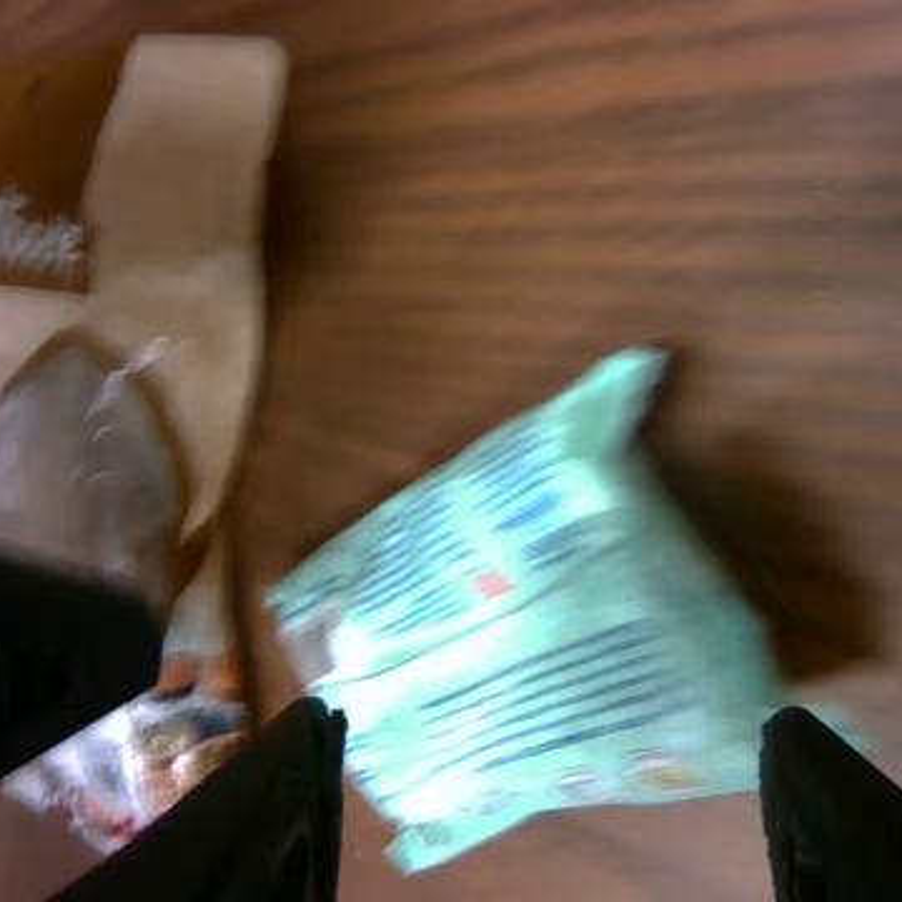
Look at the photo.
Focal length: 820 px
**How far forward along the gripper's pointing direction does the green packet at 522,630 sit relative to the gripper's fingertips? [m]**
about 0.049 metres

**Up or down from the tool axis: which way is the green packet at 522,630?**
down

